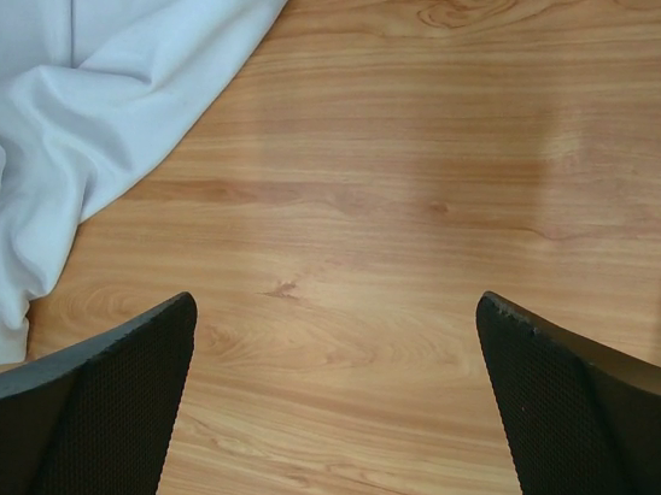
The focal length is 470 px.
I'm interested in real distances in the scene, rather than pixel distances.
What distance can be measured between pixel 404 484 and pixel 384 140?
22.2cm

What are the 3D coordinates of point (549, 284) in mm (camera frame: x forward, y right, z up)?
(241, 115, -20)

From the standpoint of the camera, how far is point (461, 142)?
23.8 cm

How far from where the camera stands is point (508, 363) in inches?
4.94

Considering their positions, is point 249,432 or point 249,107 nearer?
point 249,107

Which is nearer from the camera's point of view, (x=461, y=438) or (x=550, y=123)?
(x=550, y=123)

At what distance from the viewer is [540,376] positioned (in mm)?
104

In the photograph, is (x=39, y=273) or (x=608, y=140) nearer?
(x=608, y=140)

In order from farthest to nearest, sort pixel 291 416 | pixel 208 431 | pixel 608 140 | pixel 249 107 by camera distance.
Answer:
pixel 208 431
pixel 291 416
pixel 249 107
pixel 608 140

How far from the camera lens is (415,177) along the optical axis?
251 millimetres

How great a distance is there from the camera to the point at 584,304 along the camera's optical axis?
0.238m

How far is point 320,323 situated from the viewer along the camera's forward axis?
11.62 inches

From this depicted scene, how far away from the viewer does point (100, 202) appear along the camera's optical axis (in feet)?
1.070

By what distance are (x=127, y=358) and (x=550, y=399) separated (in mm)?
93

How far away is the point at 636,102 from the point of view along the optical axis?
20.7cm

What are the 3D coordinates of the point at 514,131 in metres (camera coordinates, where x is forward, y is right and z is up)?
(0.228, 0.091, 0.057)

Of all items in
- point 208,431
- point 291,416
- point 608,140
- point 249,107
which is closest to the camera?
point 608,140

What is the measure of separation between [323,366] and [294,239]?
0.086 metres

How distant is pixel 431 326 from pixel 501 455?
0.298ft

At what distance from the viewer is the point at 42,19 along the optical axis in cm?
30.6

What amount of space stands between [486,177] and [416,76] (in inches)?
2.49

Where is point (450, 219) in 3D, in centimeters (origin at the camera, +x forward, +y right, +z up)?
(25.0, 6.5, 1.5)

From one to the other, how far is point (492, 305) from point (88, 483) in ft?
0.363
